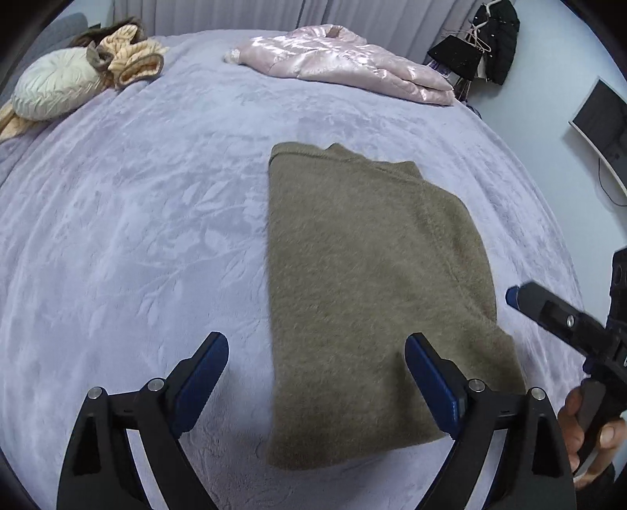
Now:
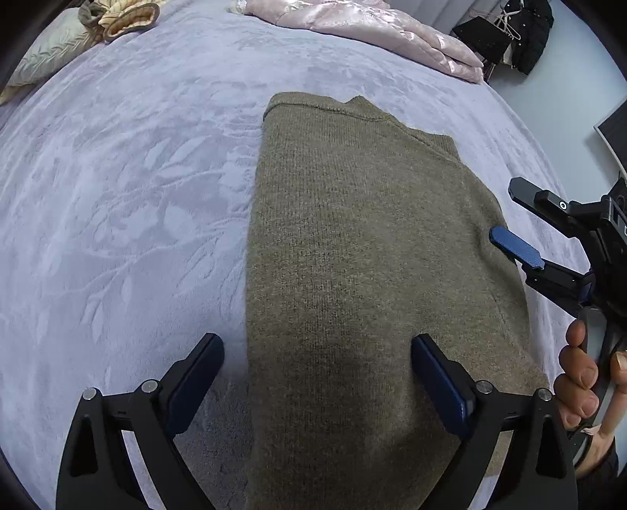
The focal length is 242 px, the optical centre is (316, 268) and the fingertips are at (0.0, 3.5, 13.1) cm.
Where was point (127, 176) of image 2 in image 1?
[169, 209]
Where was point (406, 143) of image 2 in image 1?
[372, 174]
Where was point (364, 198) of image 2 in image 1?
[338, 214]
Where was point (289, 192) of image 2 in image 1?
[290, 214]
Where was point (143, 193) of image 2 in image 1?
[185, 221]
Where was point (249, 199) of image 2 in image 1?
[266, 224]
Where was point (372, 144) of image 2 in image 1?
[346, 178]
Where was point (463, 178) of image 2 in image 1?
[421, 192]
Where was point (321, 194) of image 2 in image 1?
[310, 213]
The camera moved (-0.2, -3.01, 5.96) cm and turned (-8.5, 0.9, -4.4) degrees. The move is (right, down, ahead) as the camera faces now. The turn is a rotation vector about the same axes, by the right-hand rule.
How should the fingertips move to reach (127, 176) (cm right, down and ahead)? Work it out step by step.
Match in image 1: (169, 209)
Lens distortion: too large to triangulate
Estimated depth ≈ 12.7 cm
Right of the camera ≈ -13.7 cm
Down from the camera ≈ -6.7 cm
Offset = (right, down, depth) - fingertips = (-13.7, -6.7, 12.7) - (0.0, 3.5, 13.1) = (-13.7, -10.2, -0.4) cm
Between the fingers? no
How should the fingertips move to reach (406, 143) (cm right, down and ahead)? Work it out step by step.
Match in image 1: (372, 174)
Lens distortion: too large to triangulate
Estimated depth ≈ 15.3 cm
Right of the camera ≈ 6.7 cm
Down from the camera ≈ -9.2 cm
Offset = (right, down, depth) - fingertips = (6.7, -9.2, 15.3) - (0.0, 3.5, 13.1) = (6.7, -12.7, 2.2) cm
Between the fingers? no
